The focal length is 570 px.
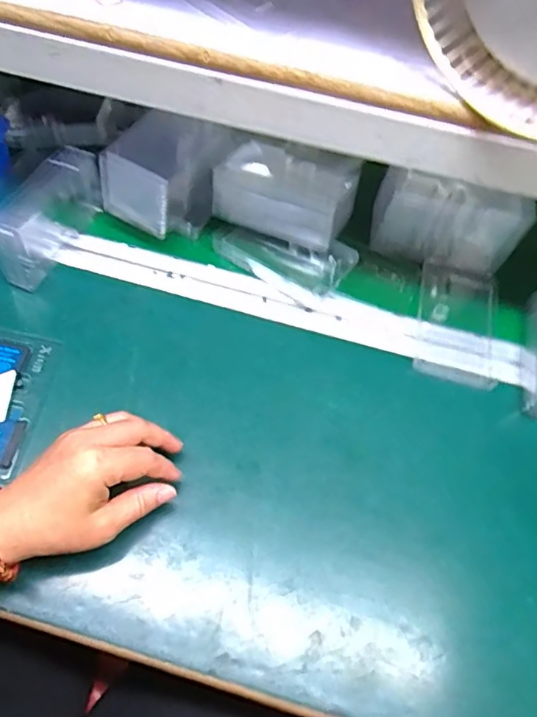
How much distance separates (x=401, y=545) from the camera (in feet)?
1.52

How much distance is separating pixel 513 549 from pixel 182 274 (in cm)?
37.4

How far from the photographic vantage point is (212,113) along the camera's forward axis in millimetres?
401

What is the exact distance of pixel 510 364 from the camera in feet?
1.84

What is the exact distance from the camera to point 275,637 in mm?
422

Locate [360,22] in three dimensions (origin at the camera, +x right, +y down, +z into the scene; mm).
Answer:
(66, -244, 407)

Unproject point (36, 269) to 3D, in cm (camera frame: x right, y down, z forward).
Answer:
(-22.3, -8.5, 52.4)

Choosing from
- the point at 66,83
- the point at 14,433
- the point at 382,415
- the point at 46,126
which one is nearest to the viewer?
the point at 66,83

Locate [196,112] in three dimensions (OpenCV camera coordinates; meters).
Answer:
(-0.053, -0.180, 0.403)

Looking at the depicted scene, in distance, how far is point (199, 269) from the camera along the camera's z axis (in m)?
0.56

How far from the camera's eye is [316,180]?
53.7 centimetres

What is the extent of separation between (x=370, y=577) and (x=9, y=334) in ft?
1.19

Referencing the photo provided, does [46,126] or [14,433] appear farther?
[46,126]

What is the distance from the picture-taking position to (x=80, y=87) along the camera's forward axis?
405mm

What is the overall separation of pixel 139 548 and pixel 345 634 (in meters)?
0.16

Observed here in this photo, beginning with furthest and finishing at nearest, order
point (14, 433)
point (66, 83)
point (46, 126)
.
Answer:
1. point (46, 126)
2. point (14, 433)
3. point (66, 83)

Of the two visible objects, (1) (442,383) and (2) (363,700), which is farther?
(1) (442,383)

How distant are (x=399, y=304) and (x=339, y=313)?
0.06m

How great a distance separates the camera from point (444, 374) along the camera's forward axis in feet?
1.79

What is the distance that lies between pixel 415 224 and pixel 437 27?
0.23 m

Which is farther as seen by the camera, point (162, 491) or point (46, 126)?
point (46, 126)

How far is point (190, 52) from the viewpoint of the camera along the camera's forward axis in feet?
1.21

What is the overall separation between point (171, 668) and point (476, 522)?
262 millimetres
